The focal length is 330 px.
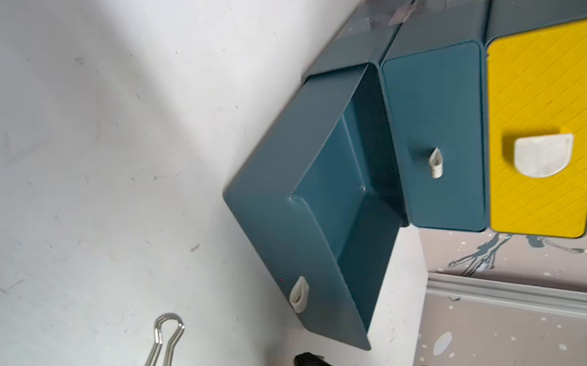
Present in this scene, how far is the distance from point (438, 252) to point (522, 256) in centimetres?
17.9

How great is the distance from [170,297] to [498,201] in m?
0.296

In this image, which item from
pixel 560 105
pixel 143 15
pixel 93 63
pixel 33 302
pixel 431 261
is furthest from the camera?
pixel 431 261

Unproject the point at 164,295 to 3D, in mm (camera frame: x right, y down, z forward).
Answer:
(-78, 64, 196)

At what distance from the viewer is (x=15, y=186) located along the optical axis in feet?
0.446

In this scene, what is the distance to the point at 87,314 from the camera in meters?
0.158

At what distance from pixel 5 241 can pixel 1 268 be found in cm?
1.1

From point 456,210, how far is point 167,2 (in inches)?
12.12

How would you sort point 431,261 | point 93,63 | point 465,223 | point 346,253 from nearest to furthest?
point 93,63, point 465,223, point 346,253, point 431,261

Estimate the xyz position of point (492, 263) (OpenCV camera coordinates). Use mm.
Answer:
(494, 192, 849)

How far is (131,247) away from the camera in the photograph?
0.587 feet

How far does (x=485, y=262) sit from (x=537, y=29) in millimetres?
755

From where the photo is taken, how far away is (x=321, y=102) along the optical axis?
28.3 centimetres

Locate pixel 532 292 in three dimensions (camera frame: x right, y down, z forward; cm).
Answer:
(56.3, 24.5, 80.3)

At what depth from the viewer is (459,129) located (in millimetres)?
293

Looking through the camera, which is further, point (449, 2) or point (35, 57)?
point (449, 2)

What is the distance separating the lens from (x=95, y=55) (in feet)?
0.543

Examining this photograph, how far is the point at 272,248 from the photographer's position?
0.255m

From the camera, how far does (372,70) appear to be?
1.010 ft

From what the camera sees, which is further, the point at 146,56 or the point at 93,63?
the point at 146,56

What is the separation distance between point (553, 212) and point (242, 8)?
0.311 meters

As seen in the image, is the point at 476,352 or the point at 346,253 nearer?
the point at 346,253

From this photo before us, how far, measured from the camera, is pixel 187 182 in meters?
0.214
